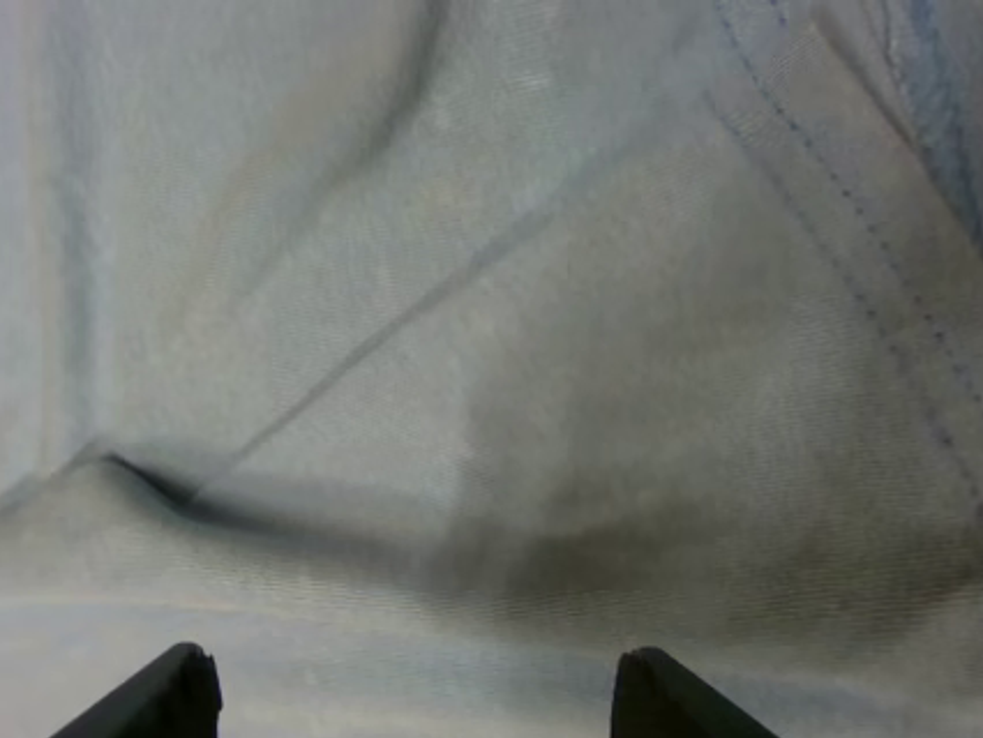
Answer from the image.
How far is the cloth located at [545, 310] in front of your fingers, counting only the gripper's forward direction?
2.4in

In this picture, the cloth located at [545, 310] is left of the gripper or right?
right

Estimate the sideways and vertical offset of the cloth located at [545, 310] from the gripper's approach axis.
right 0.9in / up 1.2in

